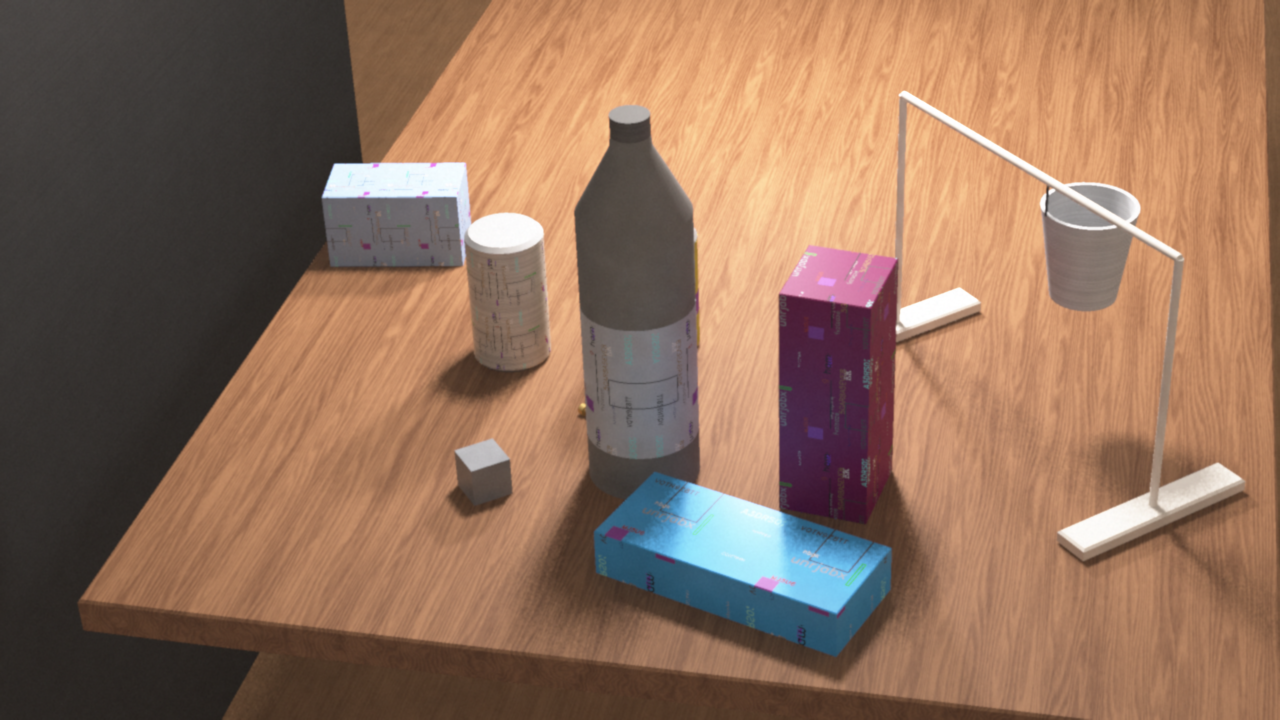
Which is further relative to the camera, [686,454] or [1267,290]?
[1267,290]

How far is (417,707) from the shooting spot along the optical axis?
2.735 m

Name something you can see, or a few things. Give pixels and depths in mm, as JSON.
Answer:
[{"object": "box", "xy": [396, 214], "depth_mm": 2022}]

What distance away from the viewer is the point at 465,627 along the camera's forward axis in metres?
1.608

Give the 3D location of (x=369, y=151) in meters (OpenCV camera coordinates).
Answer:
(-0.486, -0.375, 4.008)

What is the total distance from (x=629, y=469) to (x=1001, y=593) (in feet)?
0.983

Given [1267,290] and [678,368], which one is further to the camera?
[1267,290]

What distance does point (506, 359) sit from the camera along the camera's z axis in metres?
1.881

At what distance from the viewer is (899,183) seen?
1.843 meters

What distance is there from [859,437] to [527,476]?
277mm

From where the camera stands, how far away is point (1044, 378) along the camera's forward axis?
185.5cm

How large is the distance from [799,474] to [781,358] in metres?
0.102

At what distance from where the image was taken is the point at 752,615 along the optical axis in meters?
1.588

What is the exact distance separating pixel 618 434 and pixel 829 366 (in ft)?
0.585

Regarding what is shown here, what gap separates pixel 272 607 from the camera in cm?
163.5

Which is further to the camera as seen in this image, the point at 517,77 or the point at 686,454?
the point at 517,77

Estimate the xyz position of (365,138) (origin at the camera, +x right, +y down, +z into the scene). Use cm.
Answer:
(-49.9, -40.2, 405.2)

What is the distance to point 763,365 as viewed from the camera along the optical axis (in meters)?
1.888
